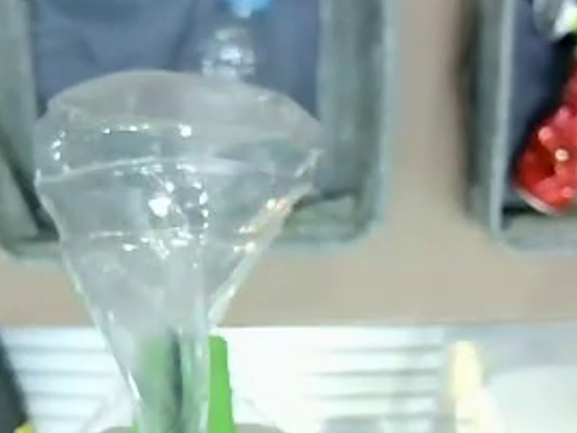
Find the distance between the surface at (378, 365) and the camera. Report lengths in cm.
~85.4 cm
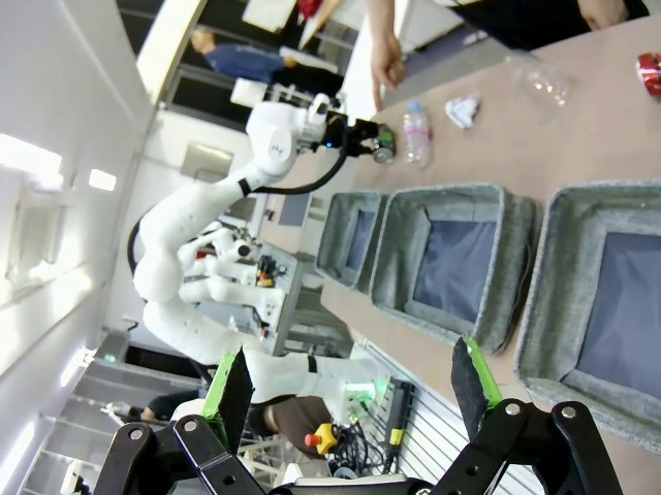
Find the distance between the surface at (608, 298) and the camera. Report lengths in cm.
~33.4 cm
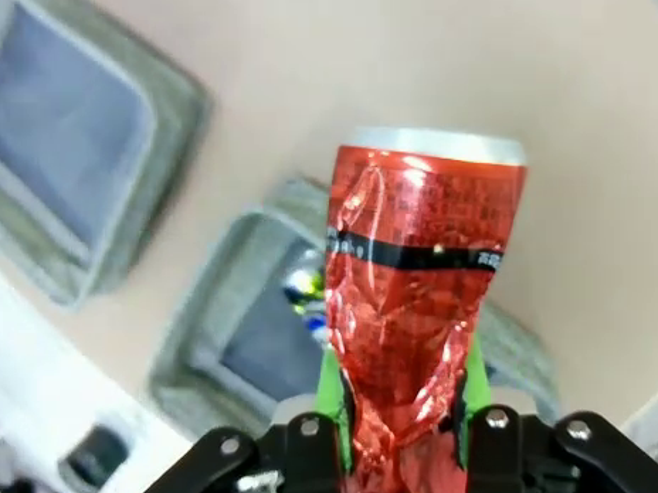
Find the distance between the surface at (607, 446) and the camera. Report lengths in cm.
~9.2 cm
